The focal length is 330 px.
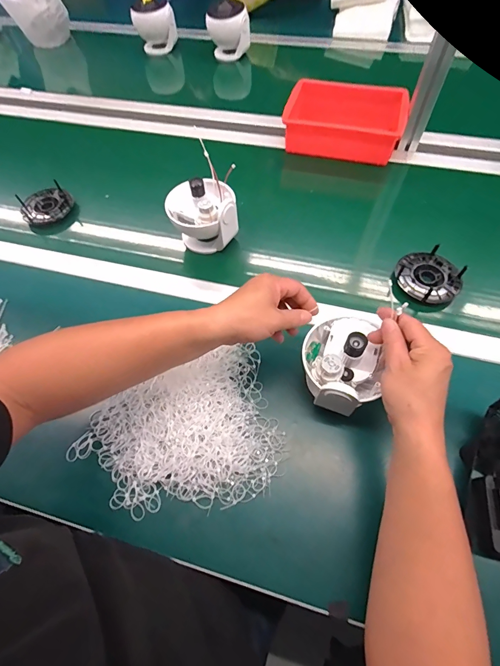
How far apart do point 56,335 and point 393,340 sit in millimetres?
355

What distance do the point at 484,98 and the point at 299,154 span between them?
725 millimetres

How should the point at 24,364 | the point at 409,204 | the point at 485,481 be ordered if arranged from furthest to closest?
the point at 409,204 → the point at 485,481 → the point at 24,364

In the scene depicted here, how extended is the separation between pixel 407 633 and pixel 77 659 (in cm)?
25.0

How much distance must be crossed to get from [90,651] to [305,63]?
147.1 cm

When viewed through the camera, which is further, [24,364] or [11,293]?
[11,293]

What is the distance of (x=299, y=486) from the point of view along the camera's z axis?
413 millimetres

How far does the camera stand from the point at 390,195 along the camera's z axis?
79.7 centimetres

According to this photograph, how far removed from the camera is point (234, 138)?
790 mm

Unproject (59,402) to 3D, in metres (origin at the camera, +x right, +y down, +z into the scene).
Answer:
(-0.196, 0.071, 0.343)

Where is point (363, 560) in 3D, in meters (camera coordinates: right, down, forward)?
(0.126, 0.252, 0.368)

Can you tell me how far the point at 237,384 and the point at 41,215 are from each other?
543mm

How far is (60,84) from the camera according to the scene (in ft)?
3.843

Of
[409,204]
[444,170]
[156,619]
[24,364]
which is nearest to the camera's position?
[156,619]

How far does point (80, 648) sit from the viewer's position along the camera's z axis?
0.206 meters

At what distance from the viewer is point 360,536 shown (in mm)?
384

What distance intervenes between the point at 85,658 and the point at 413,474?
0.281 metres

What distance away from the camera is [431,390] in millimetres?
320

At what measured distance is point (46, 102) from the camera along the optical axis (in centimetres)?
88.0

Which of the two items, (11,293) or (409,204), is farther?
(409,204)

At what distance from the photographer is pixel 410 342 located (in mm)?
355

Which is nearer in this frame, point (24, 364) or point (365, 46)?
point (24, 364)

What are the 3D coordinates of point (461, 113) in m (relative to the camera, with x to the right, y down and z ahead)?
(0.664, -0.690, 1.045)
